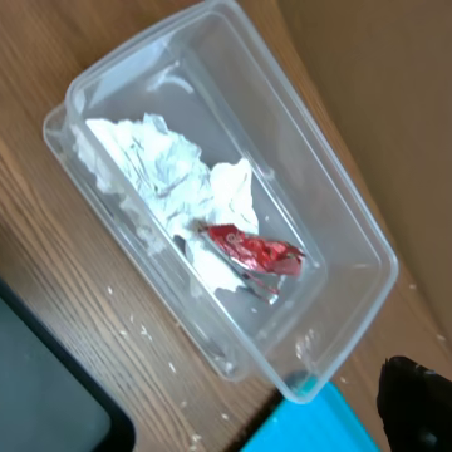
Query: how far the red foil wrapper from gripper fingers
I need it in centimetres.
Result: 32.6 centimeters.
